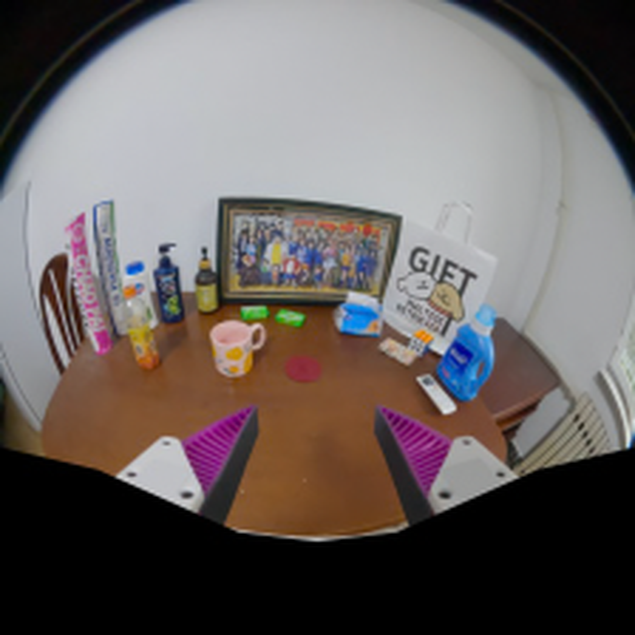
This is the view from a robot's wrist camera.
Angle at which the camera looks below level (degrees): 31
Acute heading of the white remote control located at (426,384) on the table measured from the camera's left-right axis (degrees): 73
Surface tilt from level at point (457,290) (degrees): 87
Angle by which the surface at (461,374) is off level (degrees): 83
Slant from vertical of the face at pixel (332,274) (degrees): 9
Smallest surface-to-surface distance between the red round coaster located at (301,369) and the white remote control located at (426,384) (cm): 25.8
